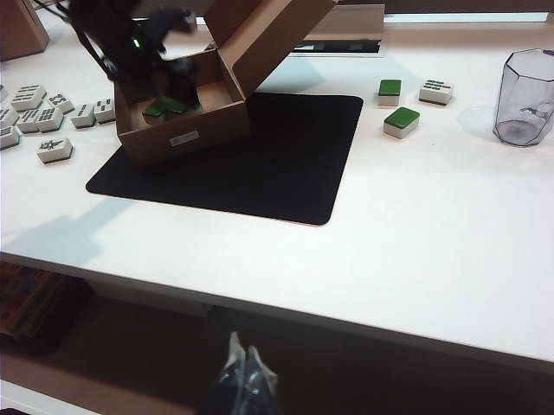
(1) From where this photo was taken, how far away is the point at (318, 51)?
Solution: 79.9 cm
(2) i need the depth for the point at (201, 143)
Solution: 60.2 cm
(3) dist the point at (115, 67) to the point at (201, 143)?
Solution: 15.3 cm
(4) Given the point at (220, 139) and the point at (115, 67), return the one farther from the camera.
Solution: the point at (220, 139)
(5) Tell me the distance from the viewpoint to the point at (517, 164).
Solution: 50.9 cm
